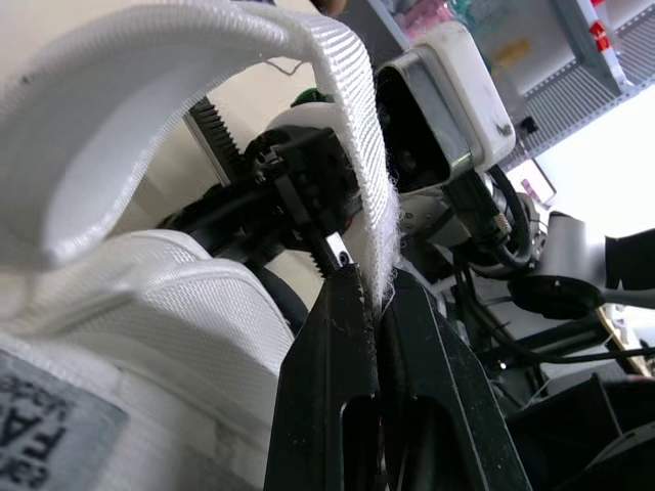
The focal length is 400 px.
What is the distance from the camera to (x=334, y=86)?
2.56 inches

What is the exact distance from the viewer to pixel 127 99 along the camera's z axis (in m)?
0.069

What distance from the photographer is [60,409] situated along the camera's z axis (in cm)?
6.5

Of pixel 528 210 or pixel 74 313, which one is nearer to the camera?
pixel 74 313

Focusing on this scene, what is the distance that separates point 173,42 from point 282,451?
0.202 feet

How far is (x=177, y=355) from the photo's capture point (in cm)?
9.1

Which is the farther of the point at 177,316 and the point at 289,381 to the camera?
the point at 177,316

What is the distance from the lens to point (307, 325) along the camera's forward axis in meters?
0.070

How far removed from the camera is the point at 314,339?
0.067 metres

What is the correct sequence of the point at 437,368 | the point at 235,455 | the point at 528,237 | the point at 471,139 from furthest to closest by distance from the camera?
the point at 528,237, the point at 471,139, the point at 235,455, the point at 437,368

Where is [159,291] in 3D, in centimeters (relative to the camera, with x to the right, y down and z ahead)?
(-3.7, 1.0, 8.8)

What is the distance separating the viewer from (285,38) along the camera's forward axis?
0.199 feet

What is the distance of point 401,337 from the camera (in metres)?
0.065

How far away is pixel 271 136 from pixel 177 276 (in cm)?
8.7

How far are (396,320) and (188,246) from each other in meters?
0.065

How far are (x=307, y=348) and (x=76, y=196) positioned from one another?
0.054 metres

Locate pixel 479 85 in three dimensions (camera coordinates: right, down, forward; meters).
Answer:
(0.046, -0.048, 0.120)

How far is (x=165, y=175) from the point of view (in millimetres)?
178

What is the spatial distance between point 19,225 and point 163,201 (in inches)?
3.72

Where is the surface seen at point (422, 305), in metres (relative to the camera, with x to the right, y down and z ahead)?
(0.017, 0.011, 0.072)

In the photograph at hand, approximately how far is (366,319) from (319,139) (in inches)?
4.00

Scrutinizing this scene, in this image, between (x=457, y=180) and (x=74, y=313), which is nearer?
(x=74, y=313)

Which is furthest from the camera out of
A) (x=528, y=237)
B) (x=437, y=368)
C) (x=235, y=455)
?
(x=528, y=237)
